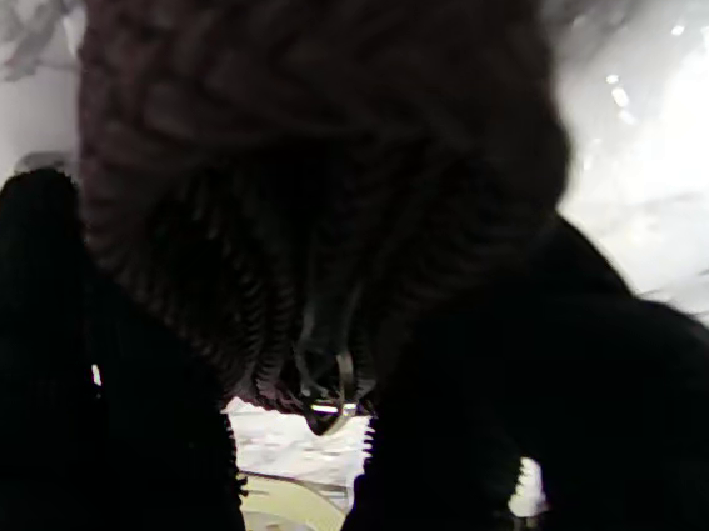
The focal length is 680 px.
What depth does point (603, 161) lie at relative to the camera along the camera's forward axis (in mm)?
143

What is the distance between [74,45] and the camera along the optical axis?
0.292ft

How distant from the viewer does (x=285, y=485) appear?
0.557 m

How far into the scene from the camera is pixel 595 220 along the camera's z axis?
0.166 metres

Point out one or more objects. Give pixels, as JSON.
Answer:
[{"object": "dark braided roll", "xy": [309, 85]}]

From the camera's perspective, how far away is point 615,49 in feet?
0.368

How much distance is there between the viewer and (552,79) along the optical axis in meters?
0.113

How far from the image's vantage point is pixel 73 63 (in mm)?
92

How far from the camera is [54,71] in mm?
93
